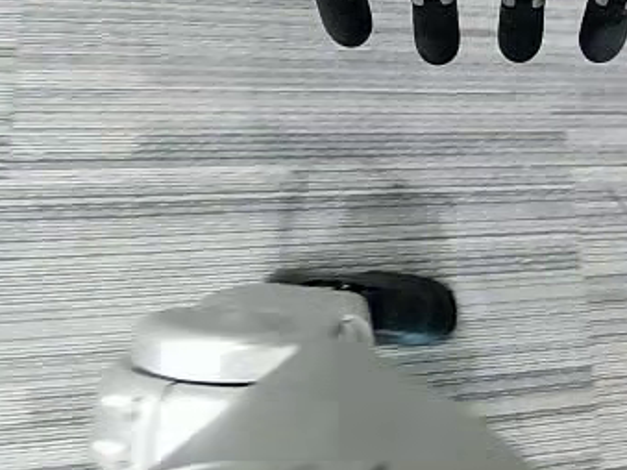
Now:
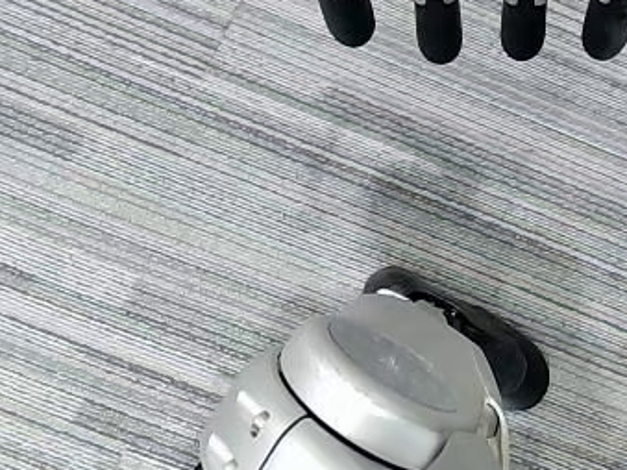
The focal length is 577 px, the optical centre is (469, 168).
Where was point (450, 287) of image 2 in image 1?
[337, 266]
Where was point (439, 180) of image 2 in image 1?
[286, 177]
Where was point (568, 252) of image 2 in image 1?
[429, 190]
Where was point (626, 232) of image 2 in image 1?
[471, 152]
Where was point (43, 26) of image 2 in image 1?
out of view
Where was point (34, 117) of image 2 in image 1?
out of view
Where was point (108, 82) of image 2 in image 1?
out of view
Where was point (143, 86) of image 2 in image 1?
out of view
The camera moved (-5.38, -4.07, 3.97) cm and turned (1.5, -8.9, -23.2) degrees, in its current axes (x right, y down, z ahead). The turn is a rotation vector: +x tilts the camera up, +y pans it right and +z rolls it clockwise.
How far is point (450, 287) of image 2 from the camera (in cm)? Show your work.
In image 1: (337, 266)
Lens distortion: small
Corrected for the turn = (337, 266) rotated by (-1.5, 8.9, 23.2) degrees = (396, 237)
Shift in x = 396 - 450 = -54 px
Pixels from centre = 396 - 469 = -73 px
Depth = (focal length × move right - pixels from centre × move ahead) / shift = (577 × (-5.38) - (-73) × 3.97) / (-54) = (-3104.26 - (-289.81)) / (-54) = -2814.45 / (-54) = 52.1 cm
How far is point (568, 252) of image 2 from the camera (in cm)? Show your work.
In image 1: (429, 190)
Lens distortion: small
Corrected for the turn = (429, 190) rotated by (-1.5, 8.9, 23.2) degrees = (508, 205)
Shift in x = 508 - 568 = -60 px
Pixels from centre = 508 - 469 = 39 px
Depth = (focal length × move right - pixels from centre × move ahead) / shift = (577 × (-5.38) - 39 × 3.97) / (-60) = (-3104.26 - 154.83) / (-60) = -3259.09 / (-60) = 54.3 cm
